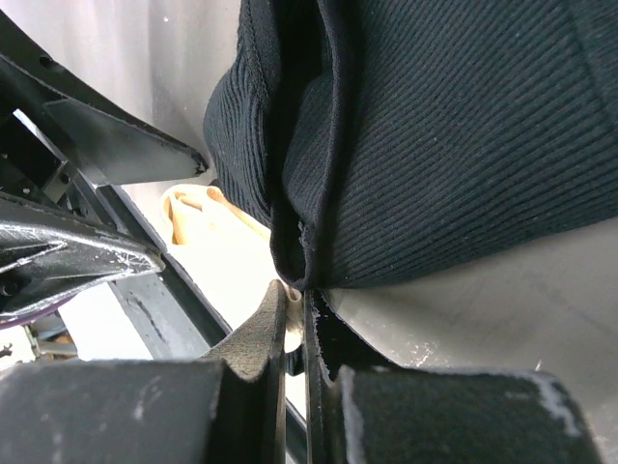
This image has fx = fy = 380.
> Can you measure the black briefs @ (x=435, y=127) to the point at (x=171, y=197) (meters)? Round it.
about 0.11 metres
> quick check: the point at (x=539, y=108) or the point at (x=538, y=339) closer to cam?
the point at (x=539, y=108)
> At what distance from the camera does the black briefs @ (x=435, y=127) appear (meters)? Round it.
about 0.09 metres
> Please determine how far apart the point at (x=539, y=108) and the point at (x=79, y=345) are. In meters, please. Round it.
about 0.86 metres
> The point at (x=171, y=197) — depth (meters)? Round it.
about 0.16 metres
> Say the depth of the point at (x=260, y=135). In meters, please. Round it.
about 0.11 metres
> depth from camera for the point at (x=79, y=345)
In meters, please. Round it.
about 0.73 metres
